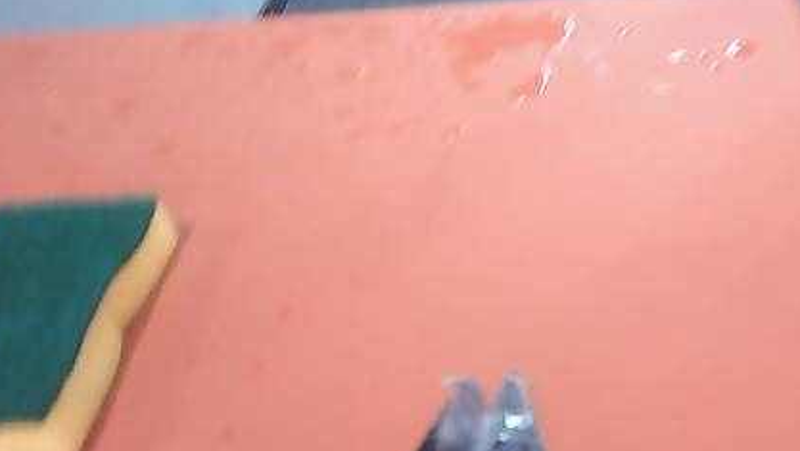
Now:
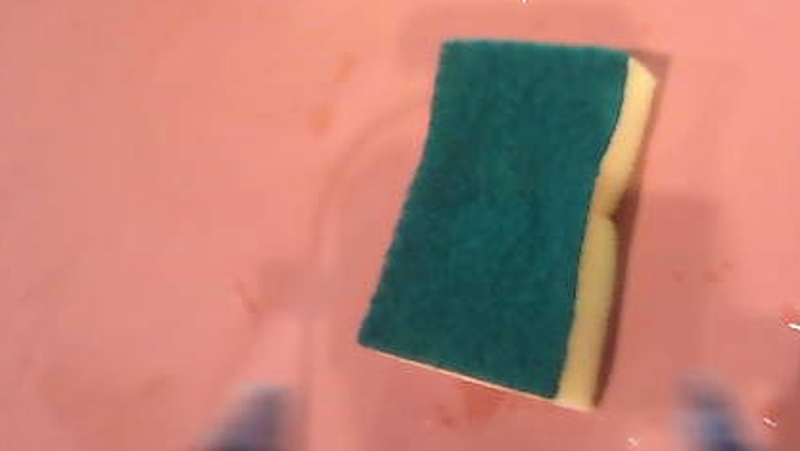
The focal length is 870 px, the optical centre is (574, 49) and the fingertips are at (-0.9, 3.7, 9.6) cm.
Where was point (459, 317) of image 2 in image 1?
out of view
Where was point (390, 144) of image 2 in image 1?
out of view
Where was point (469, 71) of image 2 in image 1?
[13, 224]
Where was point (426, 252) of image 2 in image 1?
out of view
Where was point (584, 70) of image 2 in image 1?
[116, 212]
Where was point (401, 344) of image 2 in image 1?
out of view
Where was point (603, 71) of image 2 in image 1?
[132, 212]
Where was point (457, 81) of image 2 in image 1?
[1, 231]
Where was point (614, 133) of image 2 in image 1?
[135, 252]
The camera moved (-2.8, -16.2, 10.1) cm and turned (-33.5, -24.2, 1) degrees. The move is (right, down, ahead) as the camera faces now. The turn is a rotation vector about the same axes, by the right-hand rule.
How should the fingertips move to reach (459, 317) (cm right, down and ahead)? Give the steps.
In image 1: out of view, so can't triangulate
Estimated depth ≈ 25.6 cm
Right of the camera = (x − centre x) × depth / focal length = (459 − 574) × 25.6 / 870 = -3.4 cm
Down from the camera = (y − centre y) × depth / focal length = (317 − 49) × 25.6 / 870 = 7.9 cm
From the fingertips = (right, down, depth) − fingertips = (-3.4, 7.9, 25.6) − (-0.9, 3.7, 9.6) = (-2.5, 4.2, 16.0) cm
If I closed now, would that point be between the fingertips? no
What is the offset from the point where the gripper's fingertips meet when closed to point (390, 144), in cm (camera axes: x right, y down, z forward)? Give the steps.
In image 1: out of view, so can't triangulate
Estimated depth ≈ 32.9 cm
Right of the camera = (x − centre x) × depth / focal length = (390 − 574) × 32.9 / 870 = -7.0 cm
Down from the camera = (y − centre y) × depth / focal length = (144 − 49) × 32.9 / 870 = 3.6 cm
From the fingertips = (right, down, depth) − fingertips = (-7.0, 3.6, 32.9) − (-0.9, 3.7, 9.6) = (-6.1, -0.1, 23.3) cm
If I closed now, would that point be between the fingertips? no
